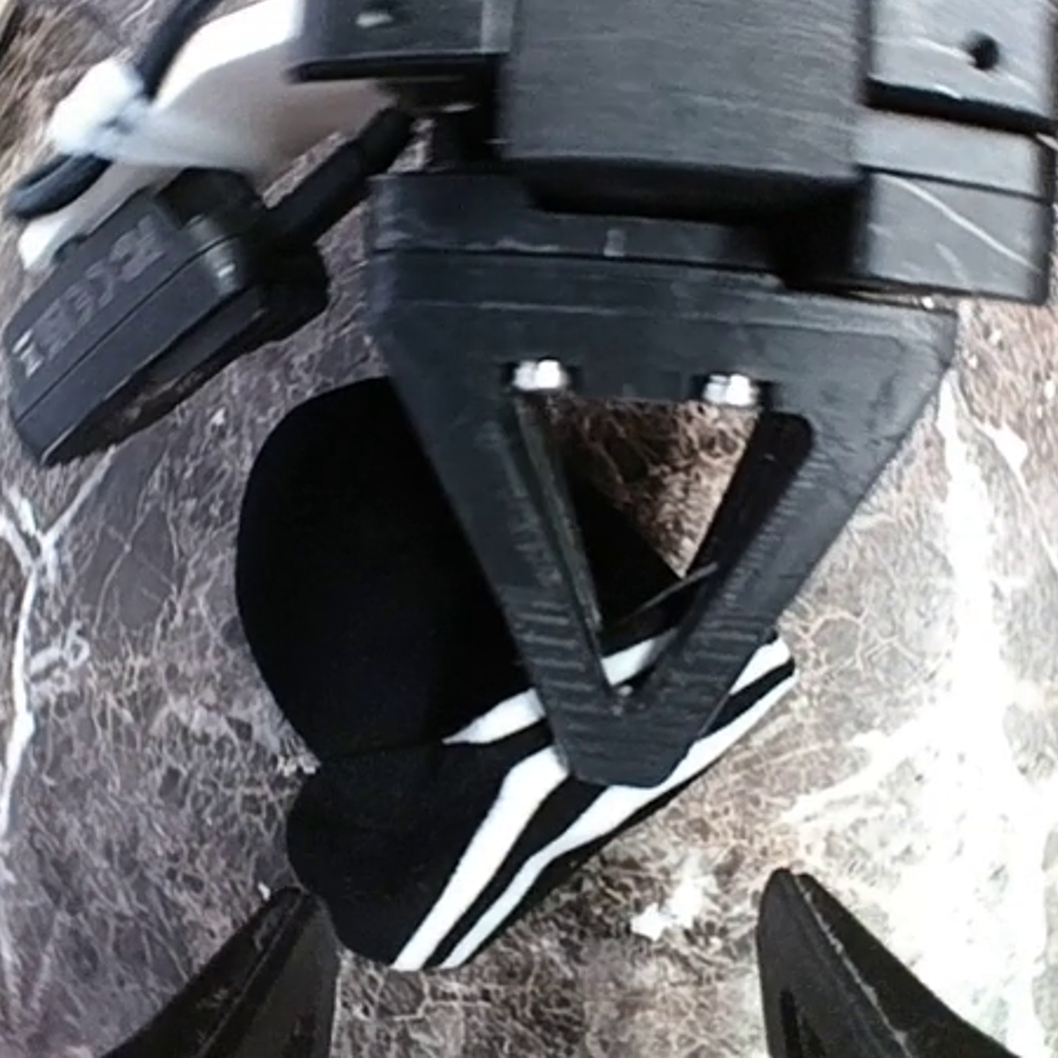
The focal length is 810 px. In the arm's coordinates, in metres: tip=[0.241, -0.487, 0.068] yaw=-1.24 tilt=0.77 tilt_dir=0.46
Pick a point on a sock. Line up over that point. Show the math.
Sock: at (445, 817)
Going straight down, the gripper lands at: (579, 875)
Offset right in the image ≈ -0.018 m
Offset up in the image ≈ 0.013 m
Image right, in the arm's axes = (cos(yaw), sin(yaw)) = (cos(-1.24), sin(-1.24)) = (0.325, -0.946)
Image up, in the arm's axes = (-sin(yaw), cos(yaw)) = (0.946, 0.325)
Move = offset right × image right + offset up × image up = -0.018 × (0.325, -0.946) + 0.013 × (0.946, 0.325) = (0.006, 0.021) m
New position = tip + move = (0.241, -0.487) + (0.006, 0.021) = (0.247, -0.466) m
Distance to move = √(0.006² + 0.021²) = 0.022 m
Lined up before the move (within 0.02 m)? 0.022 ≥ 0.02, so no
